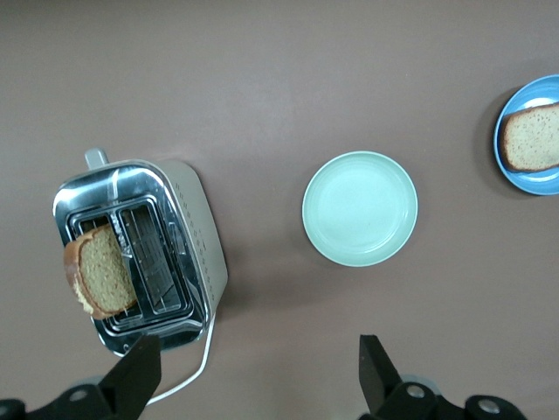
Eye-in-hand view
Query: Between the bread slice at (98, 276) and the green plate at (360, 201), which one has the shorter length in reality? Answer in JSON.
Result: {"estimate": "bread slice"}
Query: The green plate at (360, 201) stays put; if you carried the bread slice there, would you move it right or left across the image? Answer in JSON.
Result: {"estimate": "right"}
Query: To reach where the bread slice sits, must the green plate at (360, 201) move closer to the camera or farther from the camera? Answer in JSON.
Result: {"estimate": "closer"}
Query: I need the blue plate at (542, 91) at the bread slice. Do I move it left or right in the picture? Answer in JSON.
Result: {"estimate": "left"}
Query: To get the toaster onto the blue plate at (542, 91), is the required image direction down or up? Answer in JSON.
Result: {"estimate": "up"}
